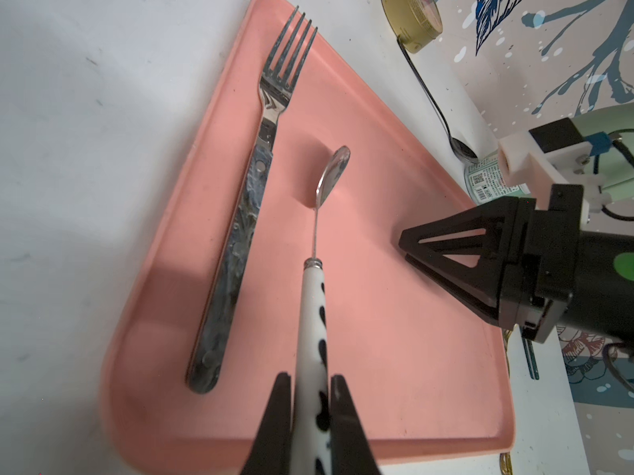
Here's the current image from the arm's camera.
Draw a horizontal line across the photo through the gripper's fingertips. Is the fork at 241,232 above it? Yes
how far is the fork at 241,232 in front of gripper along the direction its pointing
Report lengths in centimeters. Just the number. 5
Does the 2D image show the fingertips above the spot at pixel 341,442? Yes
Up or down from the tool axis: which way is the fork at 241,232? up
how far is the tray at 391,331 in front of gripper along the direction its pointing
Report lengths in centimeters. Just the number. 9
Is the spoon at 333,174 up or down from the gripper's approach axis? up
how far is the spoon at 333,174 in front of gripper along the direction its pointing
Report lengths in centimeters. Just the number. 11
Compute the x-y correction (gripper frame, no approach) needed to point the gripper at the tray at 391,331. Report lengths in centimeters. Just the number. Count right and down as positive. (+6, +7)
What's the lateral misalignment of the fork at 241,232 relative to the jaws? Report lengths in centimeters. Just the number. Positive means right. -3
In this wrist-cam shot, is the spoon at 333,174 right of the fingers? Yes
